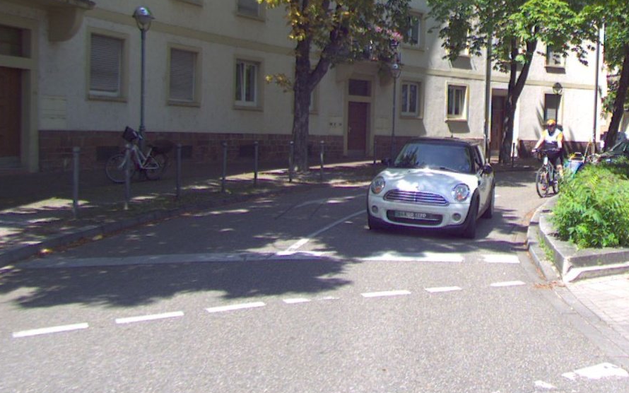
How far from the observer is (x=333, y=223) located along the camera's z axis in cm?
1115

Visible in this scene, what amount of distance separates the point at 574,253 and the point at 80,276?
524 centimetres

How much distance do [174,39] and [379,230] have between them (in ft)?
42.8

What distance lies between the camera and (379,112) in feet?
97.6

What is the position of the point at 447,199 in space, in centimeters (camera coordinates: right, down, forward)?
(191, 5, 989)

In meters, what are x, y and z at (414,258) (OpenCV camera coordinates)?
(1.20, 0.71, 8.34)

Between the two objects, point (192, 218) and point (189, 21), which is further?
point (189, 21)

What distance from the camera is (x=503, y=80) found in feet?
112

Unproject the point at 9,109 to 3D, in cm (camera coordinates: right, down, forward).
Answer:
(-678, -194, 1704)

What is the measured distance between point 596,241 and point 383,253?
2575 mm

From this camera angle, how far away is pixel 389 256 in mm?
8464

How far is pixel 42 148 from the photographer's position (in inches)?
693

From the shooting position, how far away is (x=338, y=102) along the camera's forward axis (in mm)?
28072

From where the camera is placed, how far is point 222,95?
77.0 feet

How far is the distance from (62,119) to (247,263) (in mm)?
11833

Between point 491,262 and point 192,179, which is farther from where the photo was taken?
point 192,179

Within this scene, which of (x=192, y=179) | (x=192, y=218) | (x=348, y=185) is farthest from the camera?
(x=348, y=185)

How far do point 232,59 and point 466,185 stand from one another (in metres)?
15.0

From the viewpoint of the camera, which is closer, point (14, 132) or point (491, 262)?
point (491, 262)

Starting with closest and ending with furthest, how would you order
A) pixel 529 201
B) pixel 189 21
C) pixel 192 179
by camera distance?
1. pixel 529 201
2. pixel 192 179
3. pixel 189 21

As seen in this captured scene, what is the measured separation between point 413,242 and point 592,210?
2.47m

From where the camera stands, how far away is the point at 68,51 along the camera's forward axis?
18.1 meters

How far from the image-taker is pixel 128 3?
1981cm
